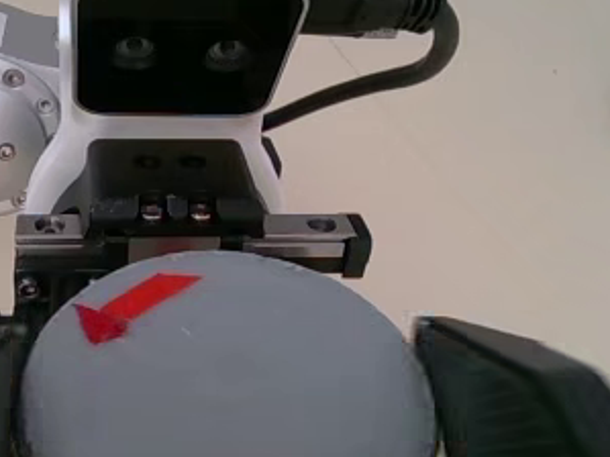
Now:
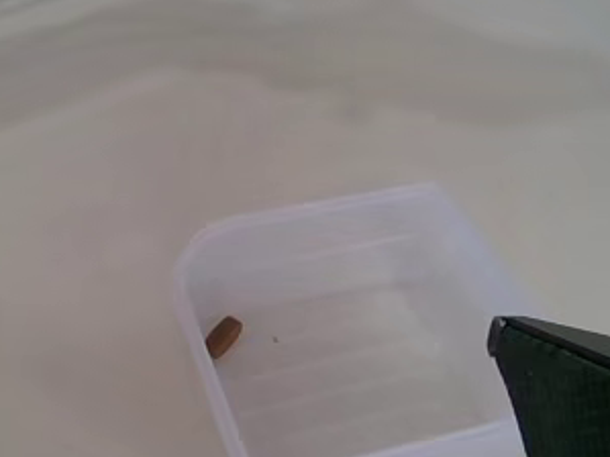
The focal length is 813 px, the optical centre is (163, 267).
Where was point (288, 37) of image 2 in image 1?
hidden
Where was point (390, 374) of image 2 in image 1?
out of view
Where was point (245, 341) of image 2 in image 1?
out of view
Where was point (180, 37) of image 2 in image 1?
hidden
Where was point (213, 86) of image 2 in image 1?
out of view
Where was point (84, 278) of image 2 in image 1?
out of view
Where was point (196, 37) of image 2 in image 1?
hidden
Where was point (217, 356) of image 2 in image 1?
out of view
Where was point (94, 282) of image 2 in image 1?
out of view
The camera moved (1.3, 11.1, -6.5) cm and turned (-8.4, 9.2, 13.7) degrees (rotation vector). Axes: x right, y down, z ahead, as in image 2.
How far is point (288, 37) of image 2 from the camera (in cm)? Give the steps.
Match in image 1: hidden, so can't triangulate
Estimated depth ≈ 42.3 cm
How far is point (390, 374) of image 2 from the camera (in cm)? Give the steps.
Match in image 1: out of view, so can't triangulate
Estimated depth ≈ 28.2 cm
